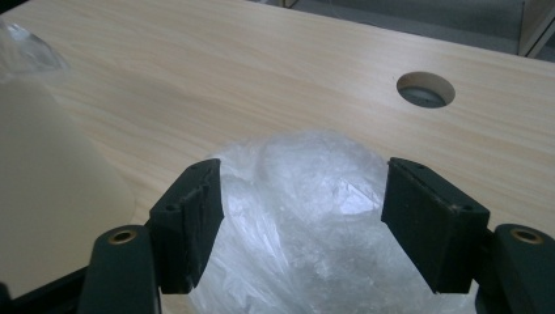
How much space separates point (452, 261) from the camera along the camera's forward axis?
0.07 metres

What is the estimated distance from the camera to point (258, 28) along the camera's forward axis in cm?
33.1

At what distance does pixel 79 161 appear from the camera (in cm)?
14.7

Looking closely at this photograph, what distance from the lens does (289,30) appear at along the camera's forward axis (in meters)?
0.33

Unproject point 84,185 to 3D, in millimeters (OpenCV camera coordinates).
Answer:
(-105, 15, 154)

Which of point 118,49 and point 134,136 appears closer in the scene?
point 134,136

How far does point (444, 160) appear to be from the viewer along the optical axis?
21.1cm

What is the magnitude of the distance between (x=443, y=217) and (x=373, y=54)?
258mm

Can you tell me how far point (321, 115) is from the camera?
0.804 ft

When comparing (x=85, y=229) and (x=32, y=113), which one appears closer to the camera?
(x=32, y=113)

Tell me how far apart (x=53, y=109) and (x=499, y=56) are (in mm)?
362

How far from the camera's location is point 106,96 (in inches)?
10.93

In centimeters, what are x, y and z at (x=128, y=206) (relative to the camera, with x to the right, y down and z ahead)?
(-10.1, 3.4, 19.4)

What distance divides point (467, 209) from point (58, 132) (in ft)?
0.54

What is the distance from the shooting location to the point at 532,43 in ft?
3.72

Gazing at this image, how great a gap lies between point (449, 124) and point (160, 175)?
9.22 inches

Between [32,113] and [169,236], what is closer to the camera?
[169,236]
